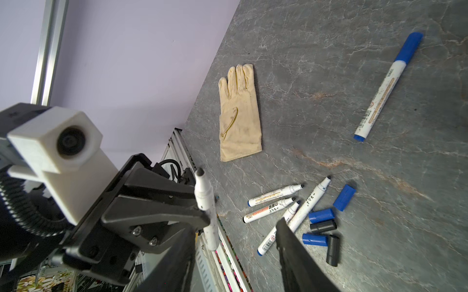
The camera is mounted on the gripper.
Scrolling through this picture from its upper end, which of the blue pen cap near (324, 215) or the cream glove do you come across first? the cream glove
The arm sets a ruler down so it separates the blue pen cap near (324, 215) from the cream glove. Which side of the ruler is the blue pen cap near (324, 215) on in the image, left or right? right
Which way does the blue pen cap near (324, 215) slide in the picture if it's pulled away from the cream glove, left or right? right
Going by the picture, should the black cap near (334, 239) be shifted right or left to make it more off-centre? right
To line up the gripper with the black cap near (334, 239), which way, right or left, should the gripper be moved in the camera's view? right
